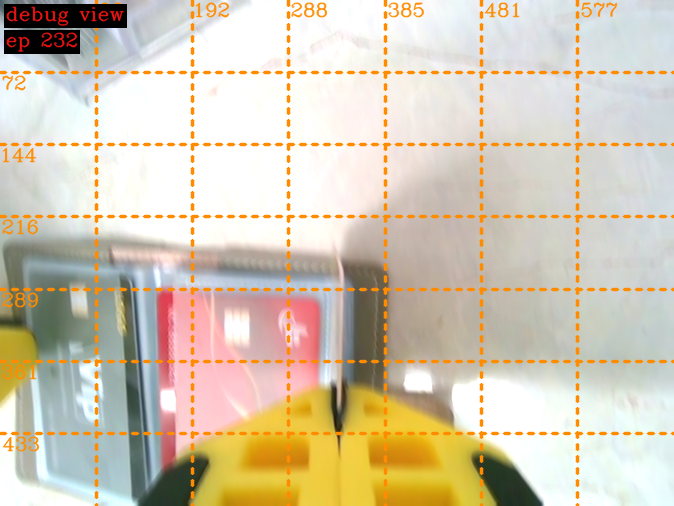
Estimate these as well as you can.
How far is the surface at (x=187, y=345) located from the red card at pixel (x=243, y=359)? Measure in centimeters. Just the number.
2.1
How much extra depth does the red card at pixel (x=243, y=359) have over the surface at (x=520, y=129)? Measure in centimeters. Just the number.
2.2
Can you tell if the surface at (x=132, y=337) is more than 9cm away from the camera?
yep
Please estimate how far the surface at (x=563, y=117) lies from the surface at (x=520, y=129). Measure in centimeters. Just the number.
1.1
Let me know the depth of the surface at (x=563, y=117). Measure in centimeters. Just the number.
11.0
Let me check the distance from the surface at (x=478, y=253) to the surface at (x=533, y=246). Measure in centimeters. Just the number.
1.5
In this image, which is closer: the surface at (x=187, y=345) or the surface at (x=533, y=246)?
surface at (x=533, y=246)
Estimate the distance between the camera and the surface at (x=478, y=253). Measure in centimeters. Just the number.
12.1
